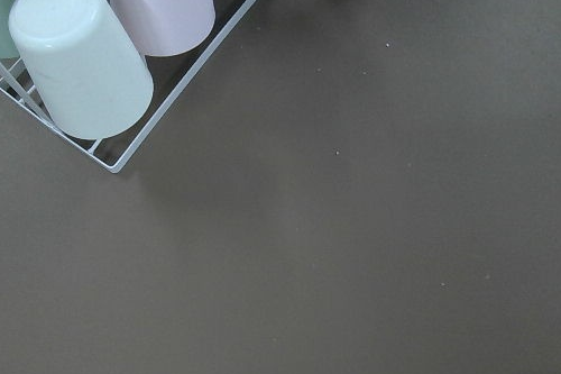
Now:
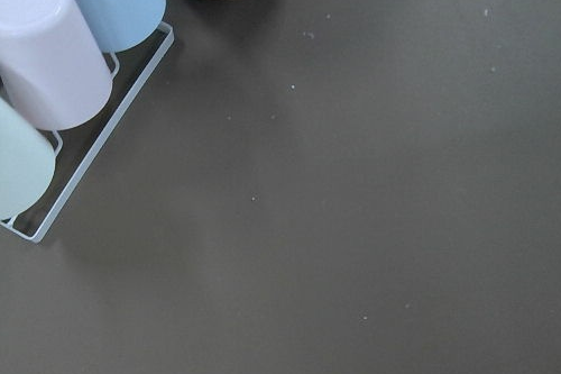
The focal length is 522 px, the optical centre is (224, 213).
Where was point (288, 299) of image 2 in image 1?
[365, 257]
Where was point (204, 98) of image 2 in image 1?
[295, 47]
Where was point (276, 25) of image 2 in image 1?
out of view
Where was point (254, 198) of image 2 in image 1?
[337, 152]
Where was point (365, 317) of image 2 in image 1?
[442, 283]
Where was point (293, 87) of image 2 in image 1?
[387, 44]
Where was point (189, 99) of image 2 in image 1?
[278, 47]
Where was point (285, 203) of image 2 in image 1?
[369, 161]
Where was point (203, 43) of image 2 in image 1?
out of view
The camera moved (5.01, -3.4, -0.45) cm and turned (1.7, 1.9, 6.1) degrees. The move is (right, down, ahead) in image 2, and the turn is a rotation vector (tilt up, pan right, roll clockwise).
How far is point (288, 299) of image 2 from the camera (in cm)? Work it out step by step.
Match in image 1: (365, 257)
Lens distortion: small
With the camera's turn undone = (365, 257) rotated by (-1.7, -1.9, -6.1) degrees = (352, 258)
Disparity in x = 352 - 288 = 64 px
Pixels from centre = 352 - 224 = 128 px
Depth = (focal length * move right - pixels from centre * move ahead) / disparity = (522 * 5.01 - 128 * (-0.45)) / 64 = (2615.22 - (-57.6)) / 64 = 2672.82 / 64 = 41.8 cm
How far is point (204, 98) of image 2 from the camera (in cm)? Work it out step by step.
Match in image 1: (295, 47)
Lens distortion: small
With the camera's turn undone = (295, 47) rotated by (-1.7, -1.9, -6.1) degrees = (260, 59)
Disparity in x = 260 - 204 = 56 px
Pixels from centre = 260 - 224 = 36 px
Depth = (focal length * move right - pixels from centre * move ahead) / disparity = (522 * 5.01 - 36 * (-0.45)) / 56 = (2615.22 - (-16.2)) / 56 = 2631.42 / 56 = 47.0 cm
